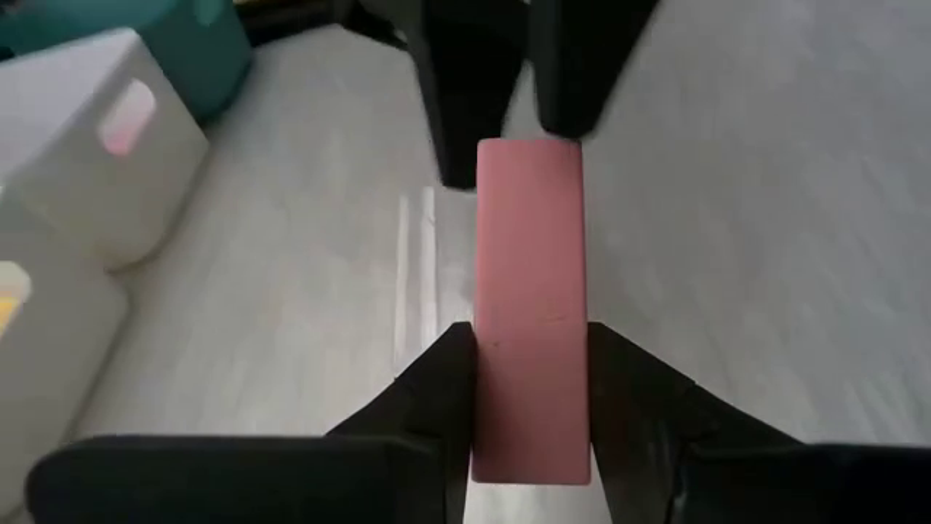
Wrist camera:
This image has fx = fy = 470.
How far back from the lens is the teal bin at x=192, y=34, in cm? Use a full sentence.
In camera coordinates, the teal bin at x=192, y=34 has a depth of 33.1 centimetres.
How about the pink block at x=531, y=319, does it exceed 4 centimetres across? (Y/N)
N
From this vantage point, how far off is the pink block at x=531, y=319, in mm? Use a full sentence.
The camera sees the pink block at x=531, y=319 at a depth of 93 millimetres.
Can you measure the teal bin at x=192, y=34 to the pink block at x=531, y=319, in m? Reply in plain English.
Straight-line distance, the teal bin at x=192, y=34 to the pink block at x=531, y=319: 0.362 metres.
